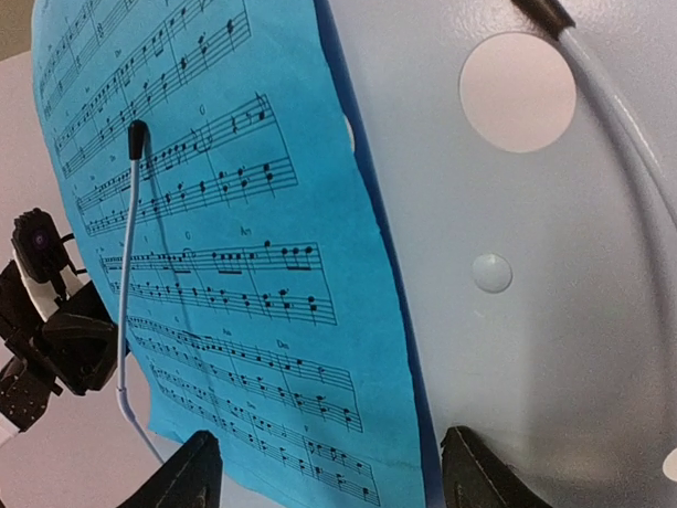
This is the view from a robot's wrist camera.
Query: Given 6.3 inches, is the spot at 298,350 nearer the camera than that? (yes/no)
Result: yes
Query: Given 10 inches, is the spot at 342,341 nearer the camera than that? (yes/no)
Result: yes
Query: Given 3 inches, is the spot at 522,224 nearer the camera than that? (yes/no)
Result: yes
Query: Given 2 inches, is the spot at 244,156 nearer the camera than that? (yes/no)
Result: no
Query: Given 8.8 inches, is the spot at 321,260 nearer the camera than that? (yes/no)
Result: yes
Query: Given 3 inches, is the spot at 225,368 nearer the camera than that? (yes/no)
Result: no
